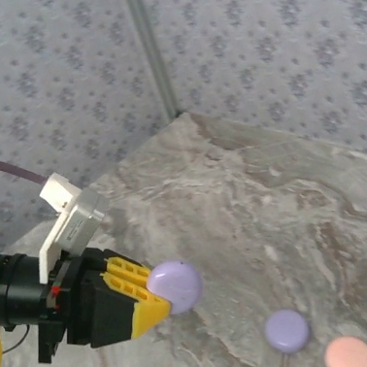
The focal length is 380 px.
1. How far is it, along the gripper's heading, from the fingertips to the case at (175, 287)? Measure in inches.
About 7.4 in.
